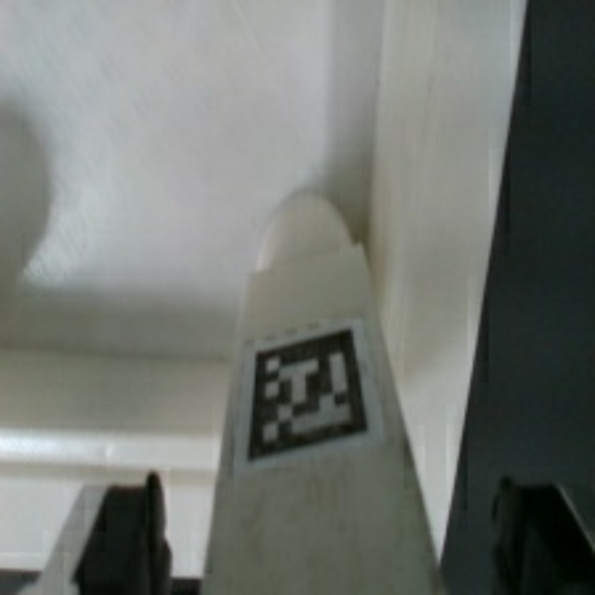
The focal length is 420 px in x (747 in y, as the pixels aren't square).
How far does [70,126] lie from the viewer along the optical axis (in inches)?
4.97

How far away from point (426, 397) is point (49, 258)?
120mm

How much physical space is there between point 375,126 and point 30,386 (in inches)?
4.59

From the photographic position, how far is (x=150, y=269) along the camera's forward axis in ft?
0.45

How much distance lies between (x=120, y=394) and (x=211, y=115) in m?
0.06

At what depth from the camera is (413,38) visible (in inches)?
3.79

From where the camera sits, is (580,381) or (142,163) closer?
(142,163)

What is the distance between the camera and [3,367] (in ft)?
0.45

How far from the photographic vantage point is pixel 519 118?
12.8 cm

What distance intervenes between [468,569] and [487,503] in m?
0.02

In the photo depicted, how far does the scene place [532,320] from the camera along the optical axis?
0.14 meters

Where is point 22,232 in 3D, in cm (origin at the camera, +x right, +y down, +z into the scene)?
(-8.9, -1.1, 13.4)

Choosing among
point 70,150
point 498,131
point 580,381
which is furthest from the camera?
point 580,381

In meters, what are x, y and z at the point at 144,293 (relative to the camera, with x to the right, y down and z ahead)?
(-0.052, 0.000, 0.139)

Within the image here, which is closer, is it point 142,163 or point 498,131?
point 498,131

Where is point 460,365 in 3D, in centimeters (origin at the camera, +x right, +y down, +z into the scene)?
(4.4, 1.1, 11.6)

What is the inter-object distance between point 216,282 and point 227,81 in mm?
37

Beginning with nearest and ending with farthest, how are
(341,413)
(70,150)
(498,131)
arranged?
(341,413) < (498,131) < (70,150)

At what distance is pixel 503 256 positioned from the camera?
13.9 cm

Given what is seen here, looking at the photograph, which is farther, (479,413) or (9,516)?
(479,413)

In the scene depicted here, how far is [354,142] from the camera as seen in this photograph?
128mm

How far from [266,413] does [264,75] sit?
0.229 feet

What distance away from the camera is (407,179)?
4.10 inches
